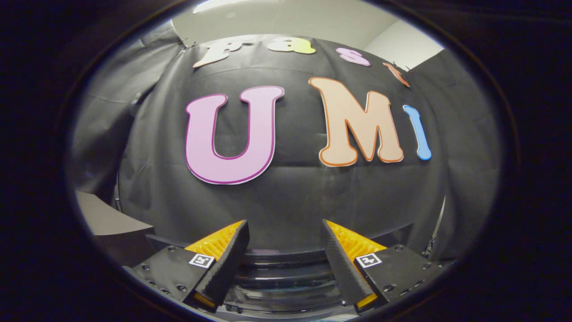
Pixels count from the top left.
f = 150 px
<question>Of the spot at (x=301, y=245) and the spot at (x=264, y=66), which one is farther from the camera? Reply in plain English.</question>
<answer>Of the spot at (x=264, y=66) and the spot at (x=301, y=245), the more distant from the viewpoint is the spot at (x=264, y=66).</answer>
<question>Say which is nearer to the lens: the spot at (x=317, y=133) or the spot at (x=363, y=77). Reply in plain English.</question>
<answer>For the spot at (x=317, y=133) versus the spot at (x=363, y=77), closer to the camera is the spot at (x=317, y=133).</answer>
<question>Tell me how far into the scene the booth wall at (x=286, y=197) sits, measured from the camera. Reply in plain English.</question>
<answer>Relative to the camera, the booth wall at (x=286, y=197) sits at a depth of 13.0 inches.</answer>
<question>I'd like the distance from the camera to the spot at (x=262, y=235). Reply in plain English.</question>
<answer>In this image, the depth of the spot at (x=262, y=235) is roughly 12.2 inches.</answer>
